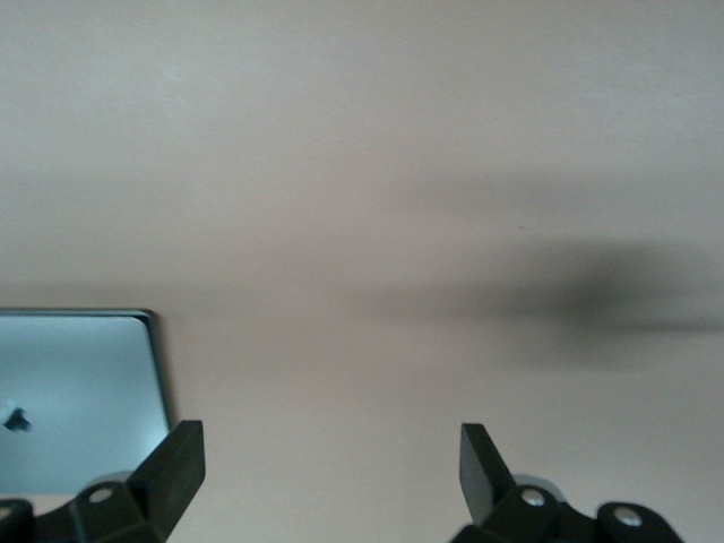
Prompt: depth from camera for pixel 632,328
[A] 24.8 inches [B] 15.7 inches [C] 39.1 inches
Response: B

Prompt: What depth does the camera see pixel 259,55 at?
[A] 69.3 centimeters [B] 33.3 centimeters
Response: B

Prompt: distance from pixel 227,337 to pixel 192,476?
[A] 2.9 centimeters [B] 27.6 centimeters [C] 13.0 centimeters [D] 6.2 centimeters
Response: B

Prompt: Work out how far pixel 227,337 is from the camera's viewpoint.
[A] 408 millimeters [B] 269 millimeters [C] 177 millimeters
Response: A

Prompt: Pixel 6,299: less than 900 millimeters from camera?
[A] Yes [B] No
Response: A

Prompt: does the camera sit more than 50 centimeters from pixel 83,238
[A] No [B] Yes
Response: A

